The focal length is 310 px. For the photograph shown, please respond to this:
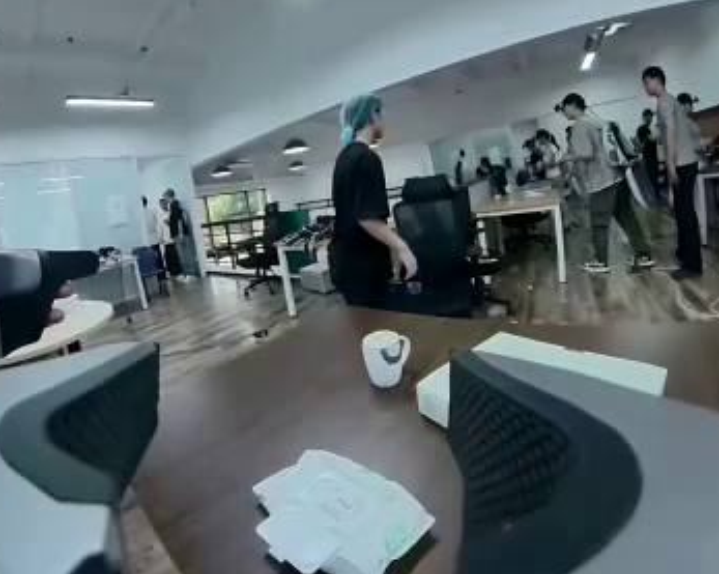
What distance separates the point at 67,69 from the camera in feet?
8.156

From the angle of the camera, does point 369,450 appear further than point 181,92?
No

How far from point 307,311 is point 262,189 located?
357.3 cm

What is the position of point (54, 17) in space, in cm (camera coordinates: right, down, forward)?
(-328.2, -273.1, 154.8)

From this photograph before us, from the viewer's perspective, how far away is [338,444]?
20.68 inches

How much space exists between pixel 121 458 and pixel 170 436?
0.615m

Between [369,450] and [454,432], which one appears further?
[369,450]

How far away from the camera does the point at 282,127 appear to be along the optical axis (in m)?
3.762

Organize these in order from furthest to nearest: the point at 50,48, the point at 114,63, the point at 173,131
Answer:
the point at 173,131, the point at 114,63, the point at 50,48

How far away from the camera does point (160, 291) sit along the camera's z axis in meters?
4.788

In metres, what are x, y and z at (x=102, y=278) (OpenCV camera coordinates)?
(-3.734, 0.085, 3.753)

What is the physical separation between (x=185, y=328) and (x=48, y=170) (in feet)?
11.312

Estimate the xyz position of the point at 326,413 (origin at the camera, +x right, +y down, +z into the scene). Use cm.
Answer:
(-5.8, 24.3, 60.6)

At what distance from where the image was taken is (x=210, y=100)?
425.5cm

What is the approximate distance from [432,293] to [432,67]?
2181mm

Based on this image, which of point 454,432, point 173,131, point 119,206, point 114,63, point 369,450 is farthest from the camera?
point 173,131

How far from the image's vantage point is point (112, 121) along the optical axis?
12.300 feet

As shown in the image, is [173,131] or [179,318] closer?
[179,318]

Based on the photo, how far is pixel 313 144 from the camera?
17.427 feet

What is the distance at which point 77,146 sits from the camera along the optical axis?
3392 millimetres

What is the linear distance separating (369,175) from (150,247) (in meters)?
4.814

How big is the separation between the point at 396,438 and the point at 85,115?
19.763 ft

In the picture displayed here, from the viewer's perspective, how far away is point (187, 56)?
11.175ft
